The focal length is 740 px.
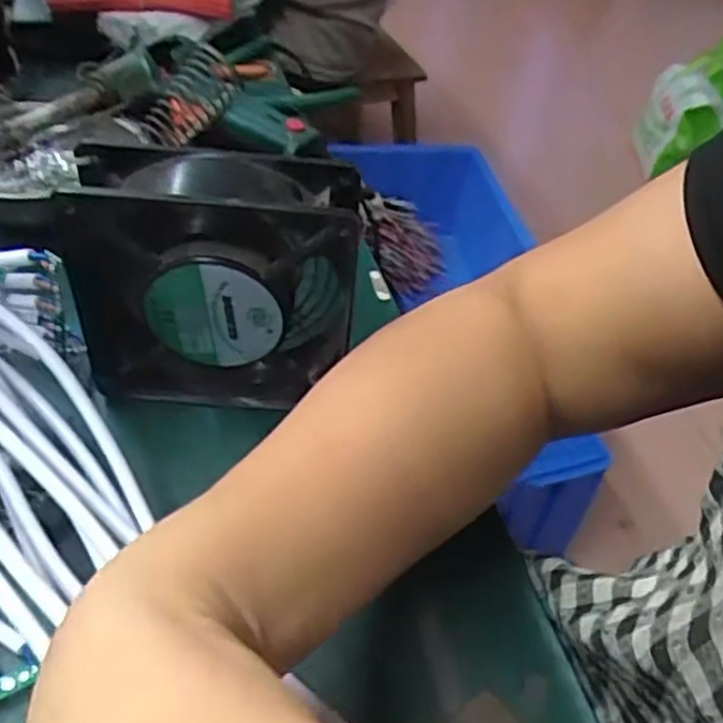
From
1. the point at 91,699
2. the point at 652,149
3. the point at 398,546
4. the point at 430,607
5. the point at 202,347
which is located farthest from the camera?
the point at 652,149

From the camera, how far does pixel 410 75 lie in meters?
1.405

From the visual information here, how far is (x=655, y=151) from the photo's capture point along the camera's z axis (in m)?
2.139

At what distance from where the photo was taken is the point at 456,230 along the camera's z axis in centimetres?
137.5

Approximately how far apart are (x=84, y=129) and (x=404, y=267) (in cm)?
78.6

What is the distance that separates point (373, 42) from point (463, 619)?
115.4 cm

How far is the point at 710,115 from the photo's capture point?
7.083 feet

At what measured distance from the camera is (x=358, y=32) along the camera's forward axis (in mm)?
1230

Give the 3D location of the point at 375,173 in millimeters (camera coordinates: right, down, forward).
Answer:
(24, -311, 1227)

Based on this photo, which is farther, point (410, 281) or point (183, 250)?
point (410, 281)

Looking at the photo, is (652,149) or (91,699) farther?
(652,149)

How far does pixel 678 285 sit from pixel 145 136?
38.4cm

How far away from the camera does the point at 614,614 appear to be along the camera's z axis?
0.234 meters

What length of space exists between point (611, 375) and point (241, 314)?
0.154m

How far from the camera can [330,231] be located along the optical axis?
290 mm

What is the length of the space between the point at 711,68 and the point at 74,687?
2.390 metres

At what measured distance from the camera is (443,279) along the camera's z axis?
1.319 metres

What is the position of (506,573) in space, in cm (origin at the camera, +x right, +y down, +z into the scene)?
(6.1, 8.9, 31.1)

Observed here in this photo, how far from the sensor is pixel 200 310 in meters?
0.319

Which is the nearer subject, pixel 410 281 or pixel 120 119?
pixel 120 119

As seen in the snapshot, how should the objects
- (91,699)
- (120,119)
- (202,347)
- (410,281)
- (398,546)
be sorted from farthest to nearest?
1. (410,281)
2. (120,119)
3. (202,347)
4. (398,546)
5. (91,699)

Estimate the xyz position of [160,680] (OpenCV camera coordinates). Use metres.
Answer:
(-0.037, 0.059, 0.138)

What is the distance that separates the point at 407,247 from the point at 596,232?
0.966 metres
